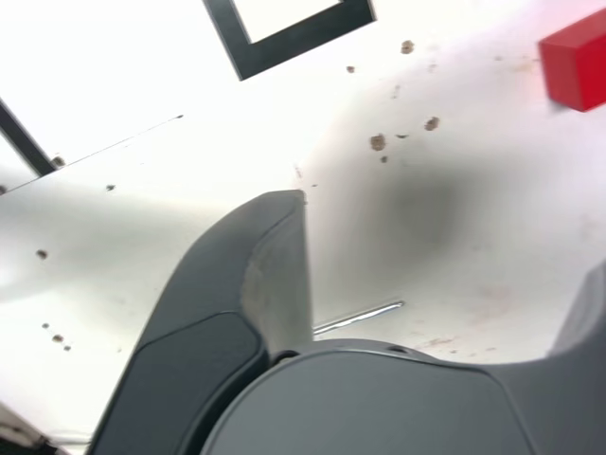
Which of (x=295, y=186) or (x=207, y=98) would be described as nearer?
(x=207, y=98)

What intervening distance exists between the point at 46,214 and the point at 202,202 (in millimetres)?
140

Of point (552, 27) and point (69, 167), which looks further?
point (69, 167)

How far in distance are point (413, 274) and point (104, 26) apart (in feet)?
1.000

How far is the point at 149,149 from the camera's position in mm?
284

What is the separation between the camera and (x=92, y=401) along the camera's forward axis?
46.1 cm

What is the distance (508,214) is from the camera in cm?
29.9

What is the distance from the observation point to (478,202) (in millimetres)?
295

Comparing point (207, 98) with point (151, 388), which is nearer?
point (151, 388)

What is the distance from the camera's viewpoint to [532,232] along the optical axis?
0.306 meters

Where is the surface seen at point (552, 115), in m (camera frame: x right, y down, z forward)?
(0.177, -0.079, 0.257)

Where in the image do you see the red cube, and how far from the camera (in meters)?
[577, 62], 0.206 meters

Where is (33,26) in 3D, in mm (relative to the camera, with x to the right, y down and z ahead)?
(-176, -133, 243)

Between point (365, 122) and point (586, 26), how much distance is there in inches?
5.44

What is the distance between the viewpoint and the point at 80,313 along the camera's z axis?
0.380m

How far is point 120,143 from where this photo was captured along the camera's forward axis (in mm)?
282

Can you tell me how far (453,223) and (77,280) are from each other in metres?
0.352

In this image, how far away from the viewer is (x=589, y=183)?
0.282 m
